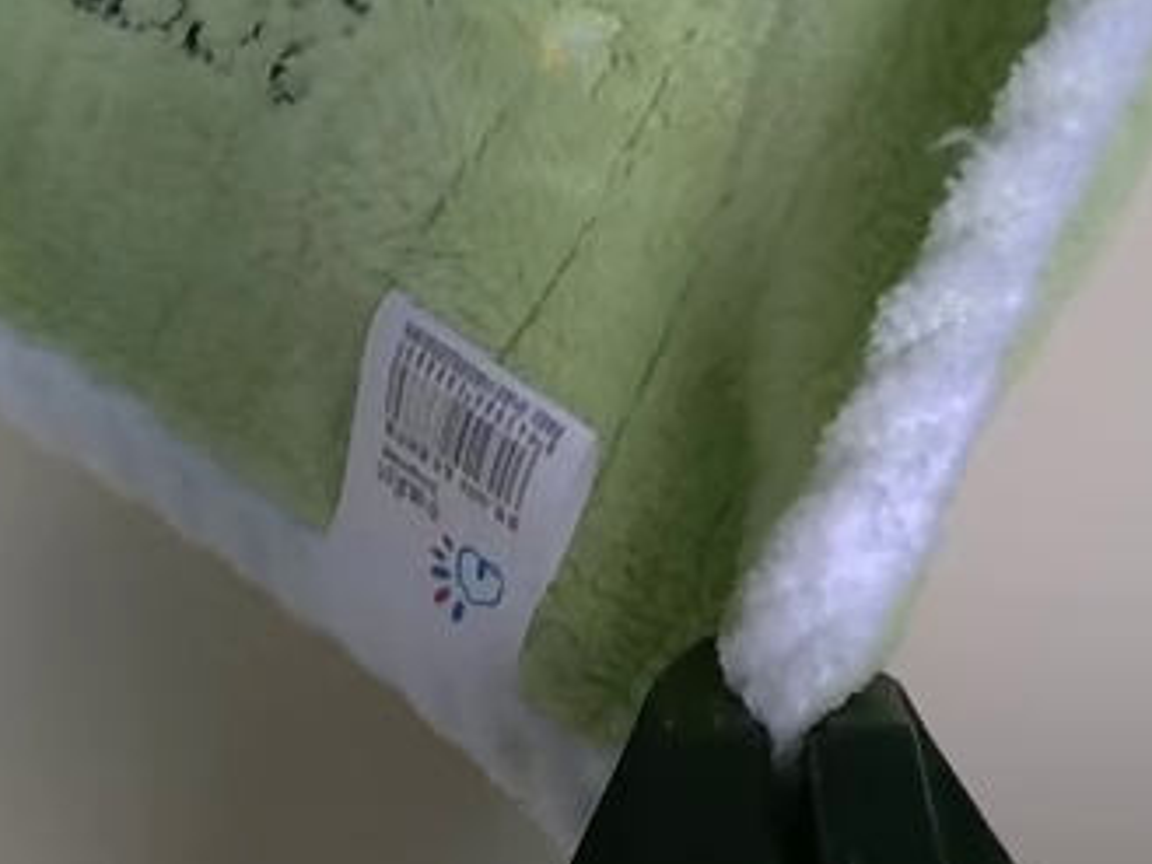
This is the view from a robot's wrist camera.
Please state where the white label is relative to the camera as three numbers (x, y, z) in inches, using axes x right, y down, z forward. (-0.7, -0.3, 5.8)
